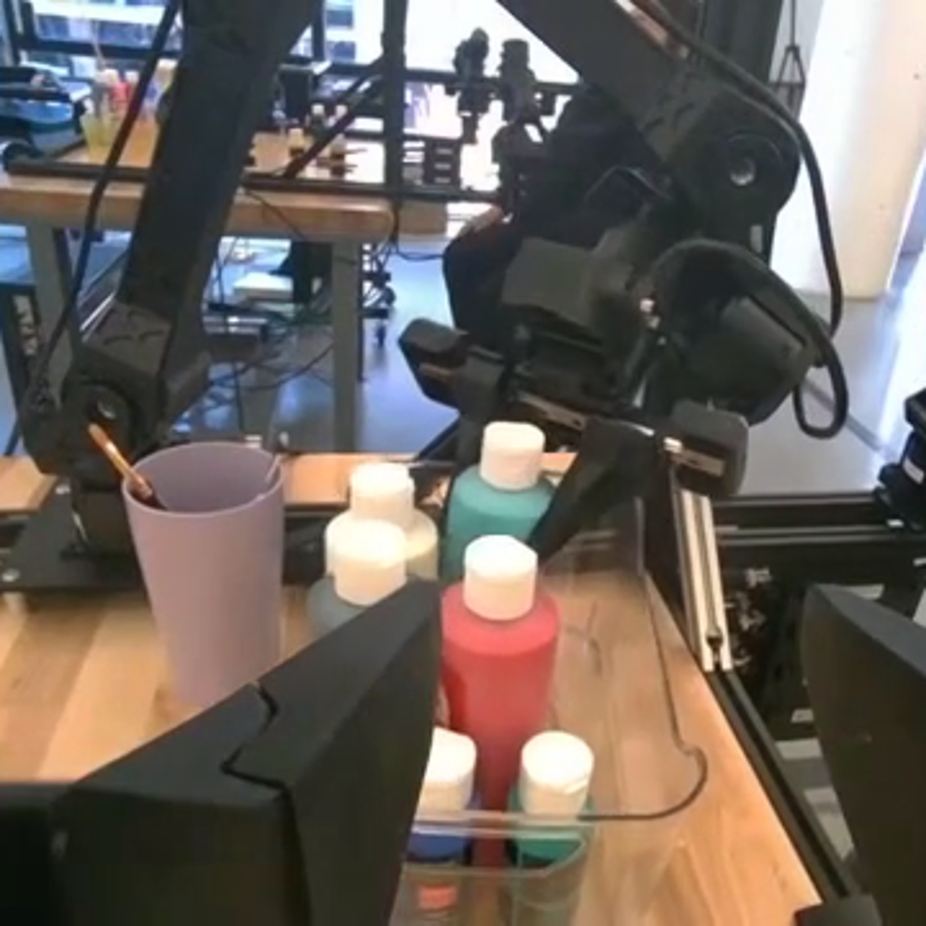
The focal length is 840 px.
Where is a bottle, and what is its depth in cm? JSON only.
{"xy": [500, 490], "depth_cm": 38.6}
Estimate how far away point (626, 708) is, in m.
0.485
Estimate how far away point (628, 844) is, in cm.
40.2
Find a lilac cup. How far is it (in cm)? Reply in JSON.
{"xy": [209, 538], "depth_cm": 40.0}
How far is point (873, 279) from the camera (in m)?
4.495
